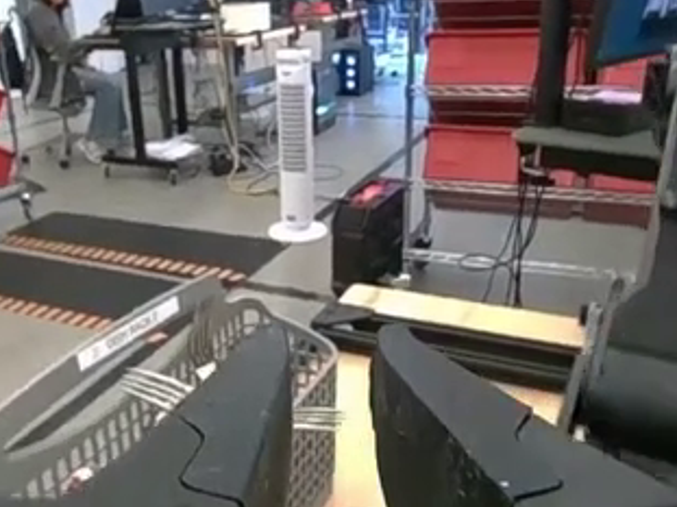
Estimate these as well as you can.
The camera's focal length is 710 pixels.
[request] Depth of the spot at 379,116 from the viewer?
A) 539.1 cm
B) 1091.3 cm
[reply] A
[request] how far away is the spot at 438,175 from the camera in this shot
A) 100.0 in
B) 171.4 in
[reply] A
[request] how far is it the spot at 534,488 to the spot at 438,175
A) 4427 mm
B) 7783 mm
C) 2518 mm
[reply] C
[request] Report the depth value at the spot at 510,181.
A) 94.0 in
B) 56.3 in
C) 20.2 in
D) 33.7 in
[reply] A
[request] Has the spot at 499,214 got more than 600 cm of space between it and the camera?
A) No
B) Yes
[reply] A
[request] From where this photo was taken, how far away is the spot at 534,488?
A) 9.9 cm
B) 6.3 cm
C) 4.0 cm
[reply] B
